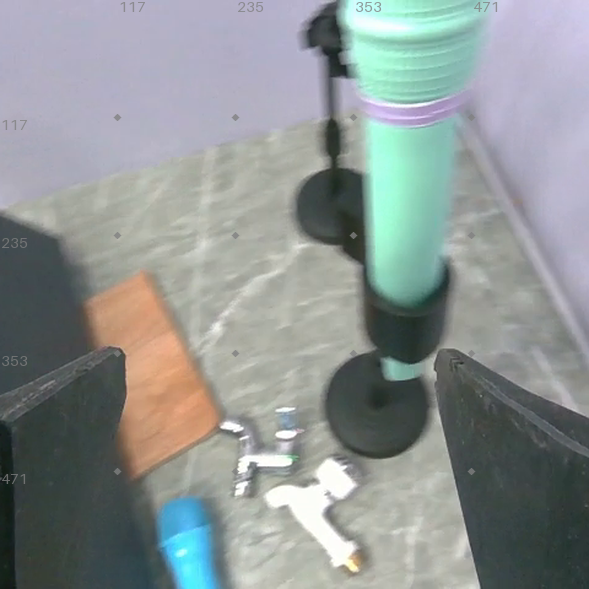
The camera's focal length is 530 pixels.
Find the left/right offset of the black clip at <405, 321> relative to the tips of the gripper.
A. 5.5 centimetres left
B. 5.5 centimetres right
B
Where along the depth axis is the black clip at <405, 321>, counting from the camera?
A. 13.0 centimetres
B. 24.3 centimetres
B
